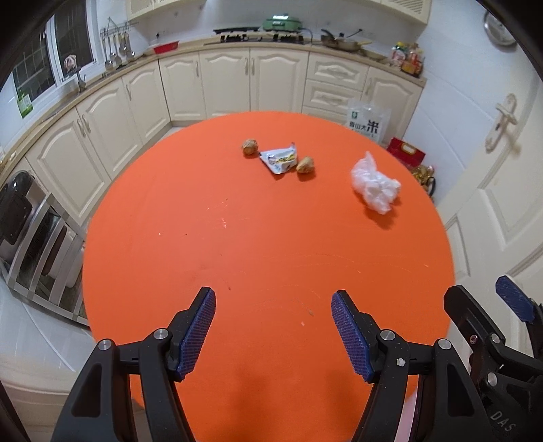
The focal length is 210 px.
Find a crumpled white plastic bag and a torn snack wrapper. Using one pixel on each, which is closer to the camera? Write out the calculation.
Crumpled white plastic bag: pixel (375, 187), depth ≈ 26.4 cm
Torn snack wrapper: pixel (280, 160), depth ≈ 33.4 cm
Comparison: 26.4 < 33.4
Closer to the camera: crumpled white plastic bag
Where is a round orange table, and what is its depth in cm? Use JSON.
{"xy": [272, 258], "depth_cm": 24.7}
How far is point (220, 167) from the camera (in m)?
0.334
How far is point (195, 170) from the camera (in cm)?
32.9
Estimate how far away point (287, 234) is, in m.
0.266
